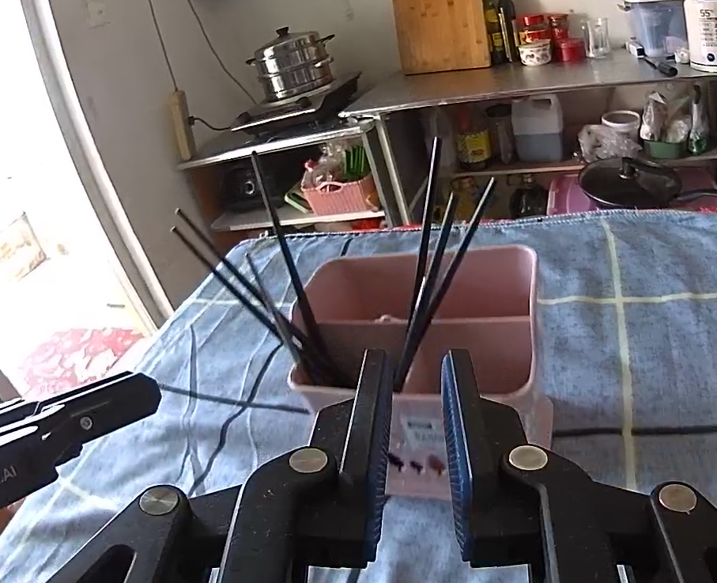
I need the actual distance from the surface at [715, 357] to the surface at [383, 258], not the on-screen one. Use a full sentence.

In the real scene, the surface at [715, 357] and the surface at [383, 258] are separated by 27.6 cm, point to point.

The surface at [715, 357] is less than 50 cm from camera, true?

yes

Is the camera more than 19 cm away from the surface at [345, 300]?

yes

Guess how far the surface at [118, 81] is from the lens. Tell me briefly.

The surface at [118, 81] sits 129.7 cm from the camera.

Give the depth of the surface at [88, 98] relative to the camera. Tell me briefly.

The depth at the surface at [88, 98] is 122.1 cm.

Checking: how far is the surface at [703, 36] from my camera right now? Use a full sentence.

The range from the camera to the surface at [703, 36] is 80.1 cm.

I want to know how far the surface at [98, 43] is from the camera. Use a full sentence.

The camera sees the surface at [98, 43] at a depth of 120.4 cm.

